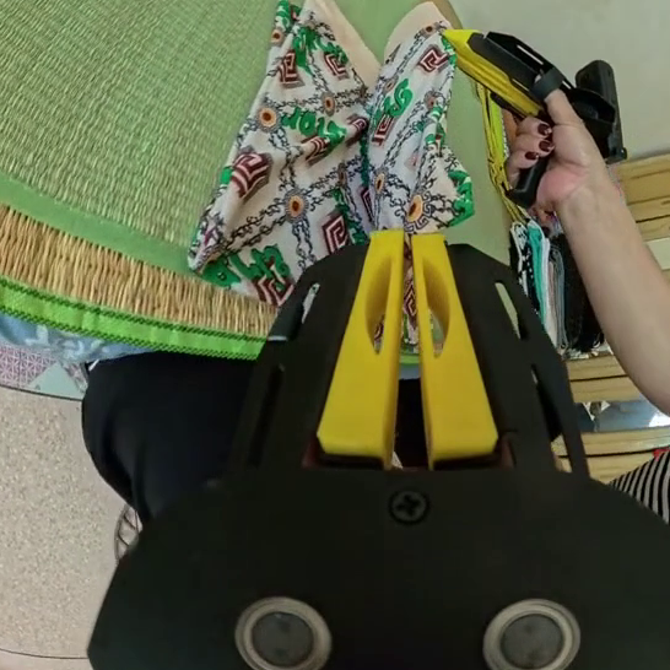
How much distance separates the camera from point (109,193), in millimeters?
About 194 millimeters.
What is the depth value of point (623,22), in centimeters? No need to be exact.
60 centimeters, roughly.
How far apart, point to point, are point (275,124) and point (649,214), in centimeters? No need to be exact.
Roughly 210 centimeters.
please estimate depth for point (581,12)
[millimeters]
The camera is 640 millimeters from point (581,12).
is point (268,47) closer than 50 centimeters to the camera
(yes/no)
yes
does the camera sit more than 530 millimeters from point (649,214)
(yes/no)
yes
